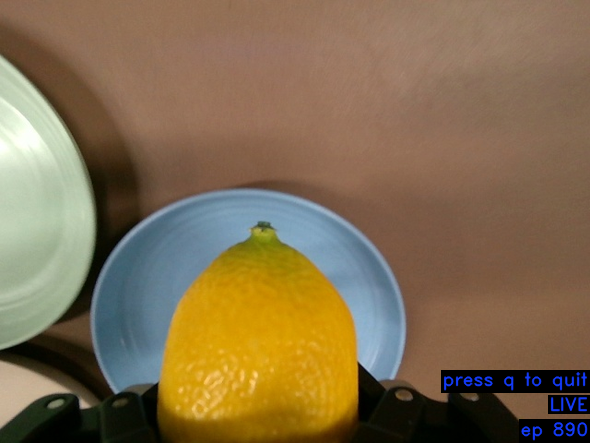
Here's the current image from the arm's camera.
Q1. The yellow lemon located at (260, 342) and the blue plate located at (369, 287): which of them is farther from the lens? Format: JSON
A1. {"estimate": "blue plate"}

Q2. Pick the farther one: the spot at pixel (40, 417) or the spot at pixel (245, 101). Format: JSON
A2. {"estimate": "spot at pixel (245, 101)"}

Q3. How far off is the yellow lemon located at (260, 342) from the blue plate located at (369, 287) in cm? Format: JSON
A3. {"estimate_cm": 14.8}

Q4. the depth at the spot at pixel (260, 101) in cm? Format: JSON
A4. {"estimate_cm": 20.6}

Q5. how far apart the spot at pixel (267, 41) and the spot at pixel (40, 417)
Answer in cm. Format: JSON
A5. {"estimate_cm": 19.1}

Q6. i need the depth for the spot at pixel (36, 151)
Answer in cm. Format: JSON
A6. {"estimate_cm": 20.1}

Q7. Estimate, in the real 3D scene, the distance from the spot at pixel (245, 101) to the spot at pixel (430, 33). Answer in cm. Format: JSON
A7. {"estimate_cm": 11.0}

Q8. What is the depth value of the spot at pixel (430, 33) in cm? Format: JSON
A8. {"estimate_cm": 19.7}

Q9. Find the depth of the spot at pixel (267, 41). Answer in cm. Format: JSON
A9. {"estimate_cm": 19.7}

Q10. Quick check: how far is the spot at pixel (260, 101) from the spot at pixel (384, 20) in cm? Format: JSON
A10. {"estimate_cm": 8.1}

